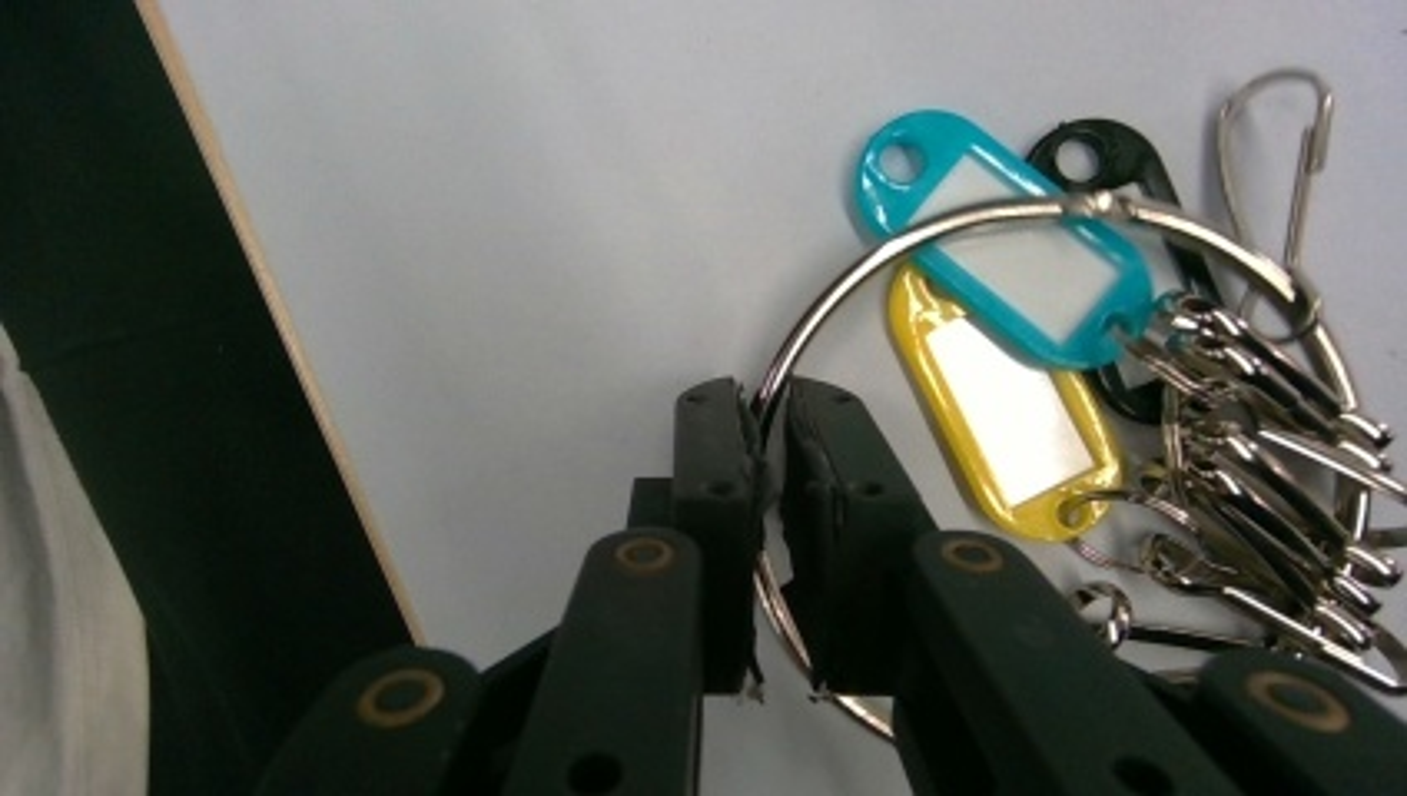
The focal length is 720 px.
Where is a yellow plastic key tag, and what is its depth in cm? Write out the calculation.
Pixel: (1017, 419)
Endpoints: (960, 308), (1077, 532)
Apparent size = √((1077 − 960)² + (532 − 308)²) = 253 px
True size ≈ 3.7 cm
Depth = focal length × true size / apparent size = 720 × 3.7 / 253 = 10.5 cm
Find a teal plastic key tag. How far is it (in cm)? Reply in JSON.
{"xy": [1046, 280], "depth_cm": 10.6}
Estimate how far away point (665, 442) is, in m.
0.113
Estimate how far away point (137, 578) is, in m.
0.199
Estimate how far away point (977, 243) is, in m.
0.107
